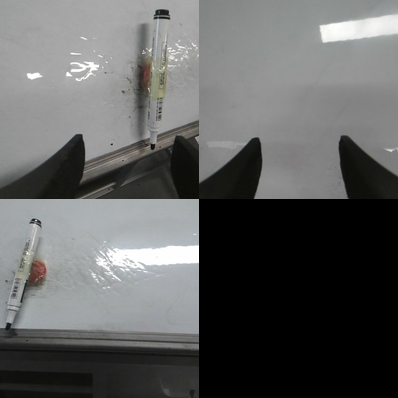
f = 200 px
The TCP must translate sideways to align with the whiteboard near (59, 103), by 6.2 cm to the left.
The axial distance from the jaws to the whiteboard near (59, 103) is 7.2 cm.
